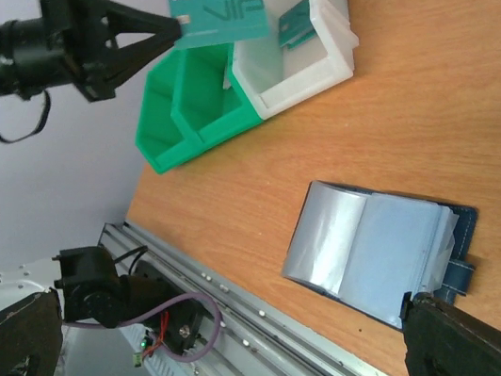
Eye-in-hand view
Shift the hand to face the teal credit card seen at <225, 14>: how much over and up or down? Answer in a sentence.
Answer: For a straight-on approach to the teal credit card seen at <225, 14>, shift the end effector 0.6 cm left and 6.2 cm up.
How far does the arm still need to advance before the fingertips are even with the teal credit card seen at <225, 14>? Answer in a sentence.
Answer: In the gripper's forward direction, the gap from the tips to the teal credit card seen at <225, 14> measures 28.8 cm.
